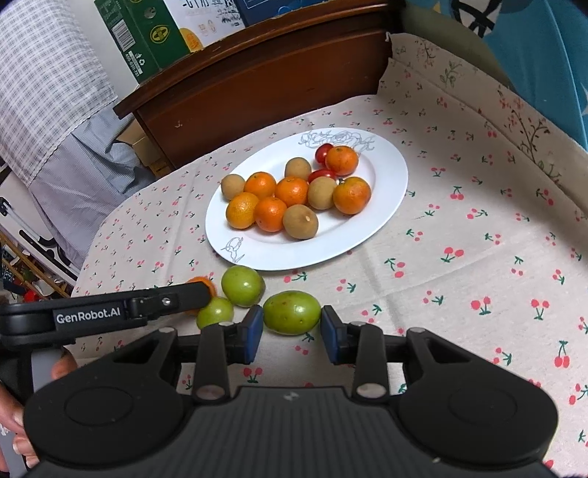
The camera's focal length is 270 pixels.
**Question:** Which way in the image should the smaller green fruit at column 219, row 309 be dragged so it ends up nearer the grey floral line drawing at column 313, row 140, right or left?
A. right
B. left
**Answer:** A.

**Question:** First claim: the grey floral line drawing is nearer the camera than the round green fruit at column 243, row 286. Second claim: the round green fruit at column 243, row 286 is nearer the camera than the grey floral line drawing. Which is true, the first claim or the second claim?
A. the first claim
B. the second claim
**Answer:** B.

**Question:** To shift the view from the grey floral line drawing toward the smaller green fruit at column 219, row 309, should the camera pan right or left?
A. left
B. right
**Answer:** A.

